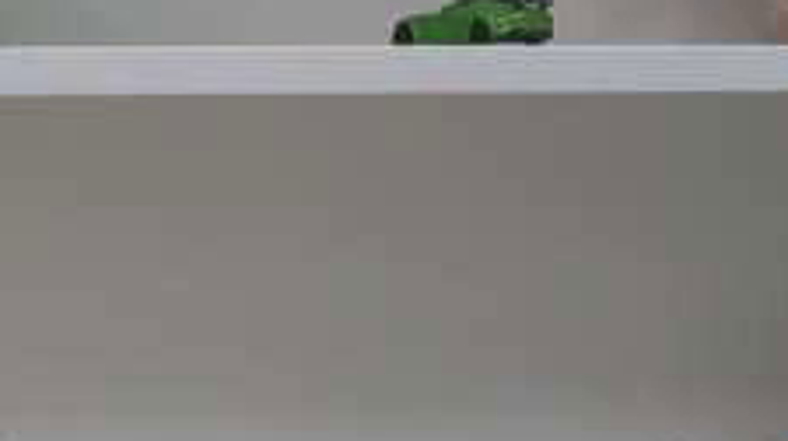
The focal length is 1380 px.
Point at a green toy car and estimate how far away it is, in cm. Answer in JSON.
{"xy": [474, 19], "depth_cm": 62.5}
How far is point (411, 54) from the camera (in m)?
0.527
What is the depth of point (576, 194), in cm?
78.6
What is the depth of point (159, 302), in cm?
77.3
